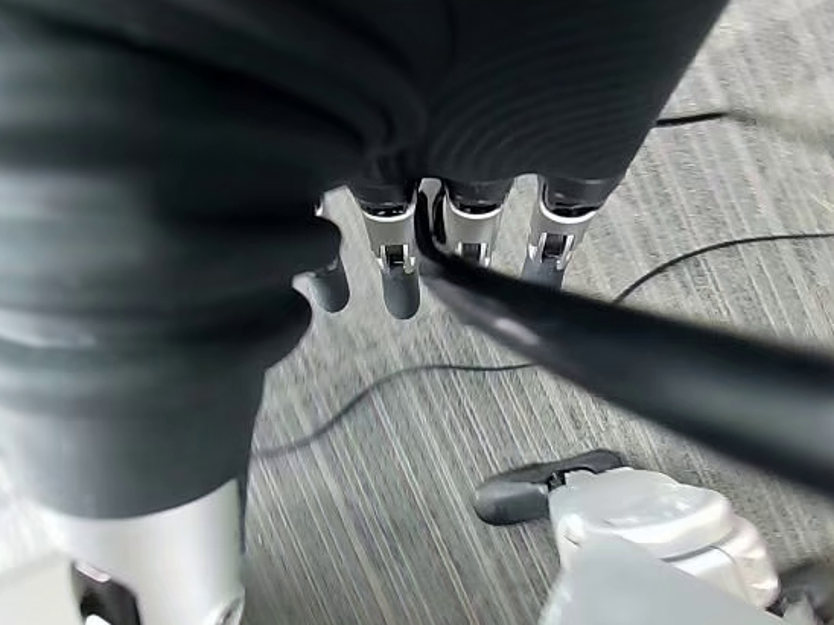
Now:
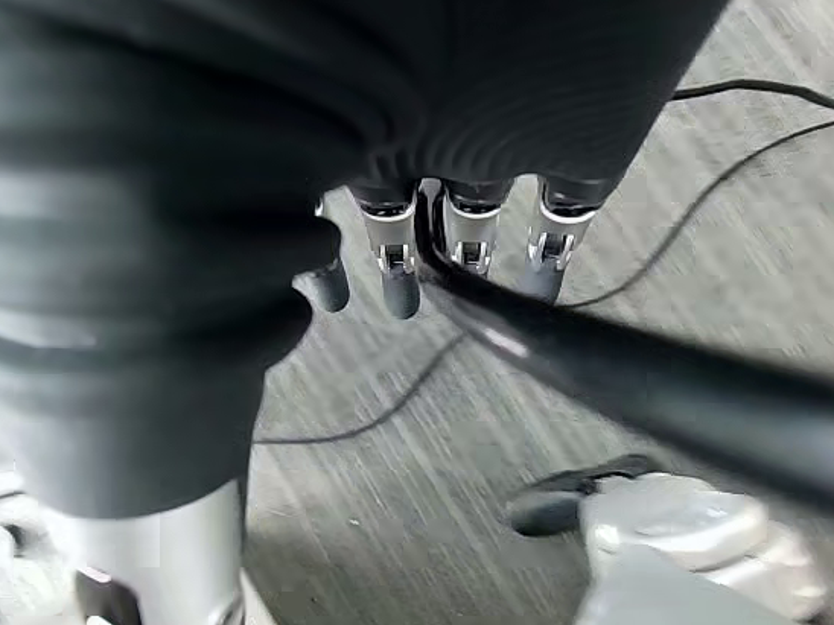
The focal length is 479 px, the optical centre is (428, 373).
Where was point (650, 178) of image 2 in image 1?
[579, 270]
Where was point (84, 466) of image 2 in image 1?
on the gripper
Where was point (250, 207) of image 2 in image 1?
on the gripper
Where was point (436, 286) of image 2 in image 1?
on the gripper
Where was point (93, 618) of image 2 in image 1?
on the gripper
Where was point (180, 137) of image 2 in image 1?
on the gripper
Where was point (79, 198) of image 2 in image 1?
on the gripper
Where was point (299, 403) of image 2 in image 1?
hidden
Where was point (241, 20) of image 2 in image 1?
on the gripper
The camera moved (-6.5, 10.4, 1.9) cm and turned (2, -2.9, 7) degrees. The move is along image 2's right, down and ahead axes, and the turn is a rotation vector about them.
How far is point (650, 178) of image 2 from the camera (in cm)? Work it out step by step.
In image 1: (579, 270)
Lens distortion: small
With the camera's turn undone = (579, 270) rotated by (-2, 2.9, -7) degrees = (592, 267)
Shift in y = 267 - 178 = 89 px
Pixels from centre = 267 - 373 = -106 px
Depth = (focal length · move down - pixels from centre · move ahead) / shift = (479 · 10.4 - (-106) · 1.9) / 89 = (4981.6 - (-201.4)) / 89 = 5183 / 89 = 58.2 cm
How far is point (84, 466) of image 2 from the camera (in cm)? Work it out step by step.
In image 1: it moves with the camera, so can't triangulate
Depth by eye ≈ 5.7 cm
